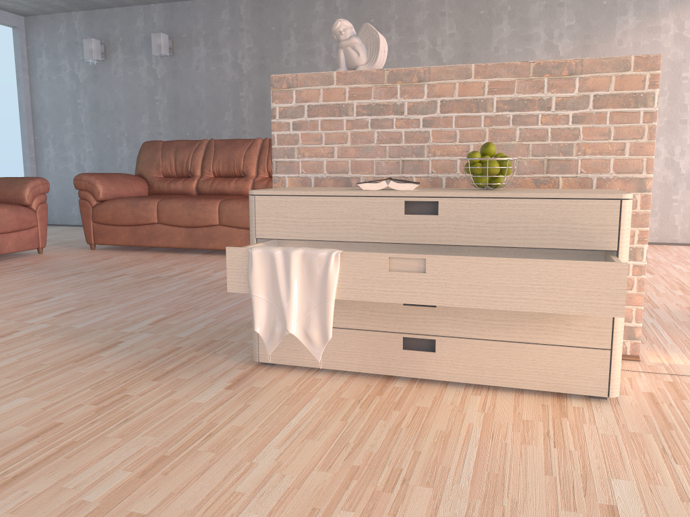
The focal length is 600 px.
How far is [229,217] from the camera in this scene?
4.65 metres

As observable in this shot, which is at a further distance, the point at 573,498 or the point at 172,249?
the point at 172,249

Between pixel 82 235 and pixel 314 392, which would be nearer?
pixel 314 392

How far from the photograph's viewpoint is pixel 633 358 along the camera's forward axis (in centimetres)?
213

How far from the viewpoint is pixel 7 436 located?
5.07ft

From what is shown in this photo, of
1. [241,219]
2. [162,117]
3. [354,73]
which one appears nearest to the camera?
[354,73]

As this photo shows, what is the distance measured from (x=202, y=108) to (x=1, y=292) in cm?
368

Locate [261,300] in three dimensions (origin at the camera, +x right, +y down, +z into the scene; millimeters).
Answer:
(-250, 126, 1784)

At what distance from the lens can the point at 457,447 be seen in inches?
58.0

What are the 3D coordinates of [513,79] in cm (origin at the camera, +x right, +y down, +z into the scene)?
(60, -64, 212)

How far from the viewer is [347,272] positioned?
5.60 feet

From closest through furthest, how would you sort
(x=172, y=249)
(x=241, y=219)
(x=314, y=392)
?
(x=314, y=392) < (x=241, y=219) < (x=172, y=249)

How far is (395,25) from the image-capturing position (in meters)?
5.79

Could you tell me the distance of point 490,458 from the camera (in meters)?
1.42

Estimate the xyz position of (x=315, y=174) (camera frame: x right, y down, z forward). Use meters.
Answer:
(-0.12, -0.34, 2.40)

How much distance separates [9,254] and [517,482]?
4739mm

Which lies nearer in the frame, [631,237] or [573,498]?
[573,498]

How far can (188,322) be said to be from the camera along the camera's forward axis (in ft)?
8.85

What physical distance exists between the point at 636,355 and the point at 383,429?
1095 mm

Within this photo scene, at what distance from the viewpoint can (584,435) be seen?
1.54 metres

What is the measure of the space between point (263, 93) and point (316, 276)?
16.3 feet

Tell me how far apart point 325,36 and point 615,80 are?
4439 mm

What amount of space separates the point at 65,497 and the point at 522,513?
3.09ft
